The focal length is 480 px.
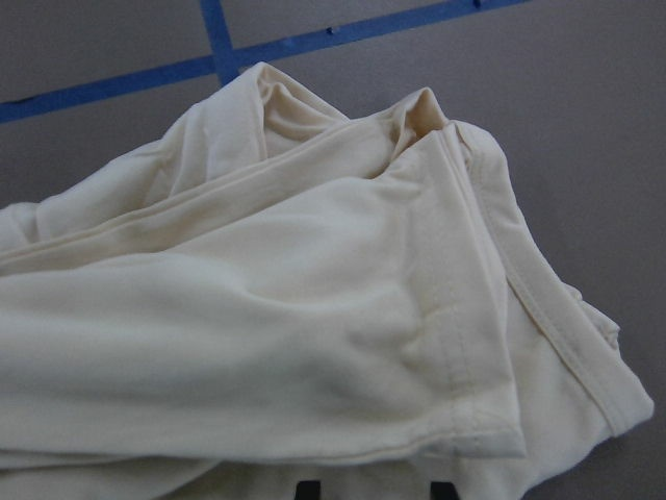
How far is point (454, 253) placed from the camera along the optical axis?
0.184 metres

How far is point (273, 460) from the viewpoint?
18.2 centimetres

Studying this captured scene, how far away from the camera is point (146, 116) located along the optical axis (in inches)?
8.73

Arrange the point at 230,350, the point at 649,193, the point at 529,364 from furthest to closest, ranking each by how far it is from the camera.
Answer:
1. the point at 649,193
2. the point at 529,364
3. the point at 230,350

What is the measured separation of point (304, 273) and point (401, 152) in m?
0.069

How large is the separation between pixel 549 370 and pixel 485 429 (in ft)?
0.137

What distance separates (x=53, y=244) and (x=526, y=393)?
7.79 inches

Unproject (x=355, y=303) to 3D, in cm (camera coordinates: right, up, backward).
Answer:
(0.8, -2.0, -17.5)

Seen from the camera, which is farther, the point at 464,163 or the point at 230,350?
the point at 464,163

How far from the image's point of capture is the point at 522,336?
195 mm

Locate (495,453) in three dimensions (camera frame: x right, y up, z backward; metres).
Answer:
(0.058, -0.073, -0.171)

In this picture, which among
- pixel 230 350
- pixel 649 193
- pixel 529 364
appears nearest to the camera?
pixel 230 350

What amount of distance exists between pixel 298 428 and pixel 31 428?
97mm

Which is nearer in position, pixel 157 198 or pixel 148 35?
pixel 157 198

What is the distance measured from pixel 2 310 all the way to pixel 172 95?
0.380ft

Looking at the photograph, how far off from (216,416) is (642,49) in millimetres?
260

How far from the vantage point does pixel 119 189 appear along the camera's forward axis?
0.651 feet

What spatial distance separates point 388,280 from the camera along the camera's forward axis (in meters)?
0.183

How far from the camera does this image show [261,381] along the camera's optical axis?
174mm

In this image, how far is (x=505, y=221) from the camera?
0.661ft

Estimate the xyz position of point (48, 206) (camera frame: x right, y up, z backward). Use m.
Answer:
(-0.118, 0.017, -0.199)

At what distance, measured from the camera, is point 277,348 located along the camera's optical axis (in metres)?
0.169

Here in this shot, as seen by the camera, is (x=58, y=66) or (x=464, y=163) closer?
(x=464, y=163)
